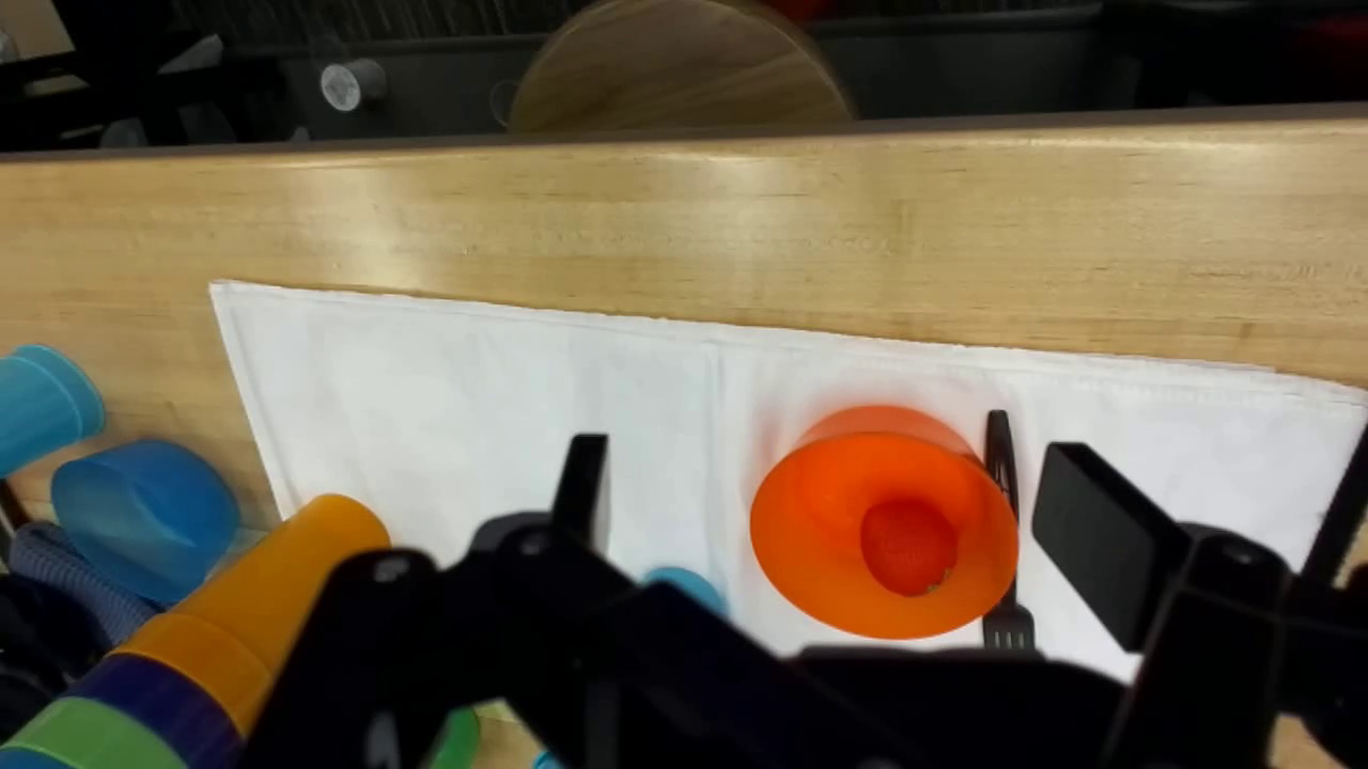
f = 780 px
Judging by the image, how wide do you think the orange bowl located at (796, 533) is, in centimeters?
Somewhere near 11.8 cm.
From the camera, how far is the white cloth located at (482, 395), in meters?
Close to 0.448 m.
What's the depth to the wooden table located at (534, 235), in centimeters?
Approximately 39.3 cm.
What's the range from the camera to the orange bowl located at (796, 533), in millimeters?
Around 402 mm.
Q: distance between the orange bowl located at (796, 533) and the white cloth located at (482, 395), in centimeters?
Straight line: 19.2 cm.
